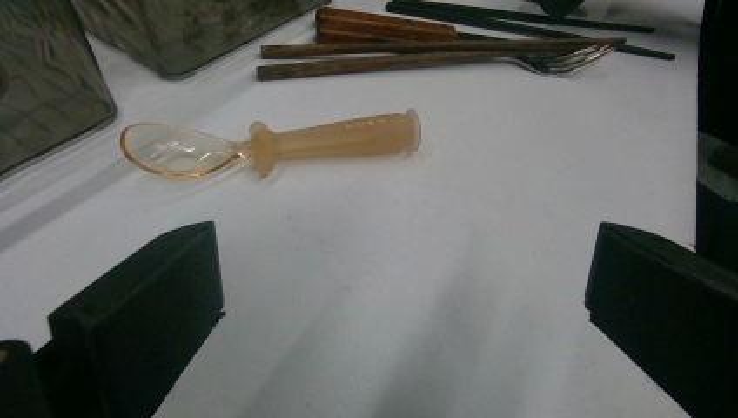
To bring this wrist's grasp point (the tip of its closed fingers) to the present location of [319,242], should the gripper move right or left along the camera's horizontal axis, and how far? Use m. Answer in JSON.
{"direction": "left", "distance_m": 0.030}

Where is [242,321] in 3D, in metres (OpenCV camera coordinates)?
(-0.044, 0.039, 0.132)

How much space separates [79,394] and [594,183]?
22.6cm

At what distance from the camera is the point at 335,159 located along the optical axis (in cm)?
18.6

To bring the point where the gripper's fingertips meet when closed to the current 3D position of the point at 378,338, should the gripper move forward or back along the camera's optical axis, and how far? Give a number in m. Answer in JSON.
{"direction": "forward", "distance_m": 0.022}

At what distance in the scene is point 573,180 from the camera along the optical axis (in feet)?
0.67

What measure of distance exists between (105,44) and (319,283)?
0.19 metres

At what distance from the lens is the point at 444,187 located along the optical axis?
18.6cm

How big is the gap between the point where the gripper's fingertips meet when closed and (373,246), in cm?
4.7

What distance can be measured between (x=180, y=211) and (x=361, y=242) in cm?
7.6

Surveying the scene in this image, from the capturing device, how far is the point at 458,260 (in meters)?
0.16

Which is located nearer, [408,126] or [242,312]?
[242,312]

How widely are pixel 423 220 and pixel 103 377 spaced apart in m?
0.14

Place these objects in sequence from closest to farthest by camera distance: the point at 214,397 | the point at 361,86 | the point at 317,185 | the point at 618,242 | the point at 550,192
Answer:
the point at 618,242 < the point at 214,397 < the point at 317,185 < the point at 550,192 < the point at 361,86

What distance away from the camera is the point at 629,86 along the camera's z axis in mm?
274

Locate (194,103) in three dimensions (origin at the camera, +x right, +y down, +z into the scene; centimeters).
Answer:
(-9.1, -5.5, 19.5)

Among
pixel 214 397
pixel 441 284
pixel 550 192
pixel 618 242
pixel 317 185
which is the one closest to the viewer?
pixel 618 242

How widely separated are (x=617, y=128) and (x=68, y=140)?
300 mm

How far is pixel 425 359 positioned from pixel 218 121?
0.15m

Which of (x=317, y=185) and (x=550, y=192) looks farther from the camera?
(x=550, y=192)

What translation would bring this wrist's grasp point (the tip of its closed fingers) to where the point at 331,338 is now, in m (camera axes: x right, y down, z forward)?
(-0.023, 0.038, 0.020)

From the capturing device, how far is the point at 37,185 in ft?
0.50

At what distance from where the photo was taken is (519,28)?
11.82 inches

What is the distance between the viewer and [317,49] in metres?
0.23

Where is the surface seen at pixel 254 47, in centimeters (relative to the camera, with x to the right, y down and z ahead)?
(-7.0, -9.9, 23.2)

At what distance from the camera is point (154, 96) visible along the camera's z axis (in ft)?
0.64

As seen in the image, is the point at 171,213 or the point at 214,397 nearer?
the point at 214,397
